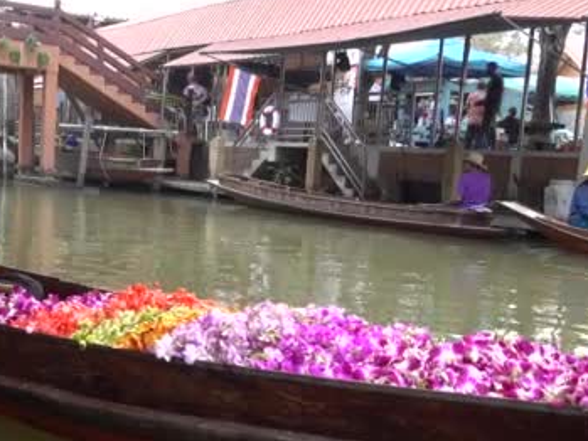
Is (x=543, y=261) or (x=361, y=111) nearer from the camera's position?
(x=543, y=261)

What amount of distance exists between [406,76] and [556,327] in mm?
15696

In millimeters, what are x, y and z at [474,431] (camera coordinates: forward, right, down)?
(3199, 684, 805)

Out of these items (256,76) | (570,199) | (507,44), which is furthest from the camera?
(507,44)

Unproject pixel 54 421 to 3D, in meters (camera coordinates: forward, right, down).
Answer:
(4.16, -1.22, 1.03)

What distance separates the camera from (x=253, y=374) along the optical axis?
350cm

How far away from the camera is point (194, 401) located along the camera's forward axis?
145 inches

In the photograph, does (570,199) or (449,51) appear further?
(449,51)

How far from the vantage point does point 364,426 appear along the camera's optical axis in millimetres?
3359

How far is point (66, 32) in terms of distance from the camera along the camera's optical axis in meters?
22.3

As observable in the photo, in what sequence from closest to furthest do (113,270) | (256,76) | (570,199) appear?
(113,270) → (570,199) → (256,76)

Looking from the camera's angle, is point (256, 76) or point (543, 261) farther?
point (256, 76)

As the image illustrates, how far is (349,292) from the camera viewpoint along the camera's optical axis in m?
9.35

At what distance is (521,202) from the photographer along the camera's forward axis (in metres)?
16.3

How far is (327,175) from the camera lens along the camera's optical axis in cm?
1933

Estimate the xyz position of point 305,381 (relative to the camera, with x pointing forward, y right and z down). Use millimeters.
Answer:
(3398, 48, 659)

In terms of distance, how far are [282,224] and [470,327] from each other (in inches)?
320

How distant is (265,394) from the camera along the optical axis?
3509 mm

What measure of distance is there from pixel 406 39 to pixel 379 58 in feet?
15.5

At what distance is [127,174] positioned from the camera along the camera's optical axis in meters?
23.0

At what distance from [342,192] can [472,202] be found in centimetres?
478

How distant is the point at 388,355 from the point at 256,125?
57.6ft

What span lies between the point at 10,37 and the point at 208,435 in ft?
64.8
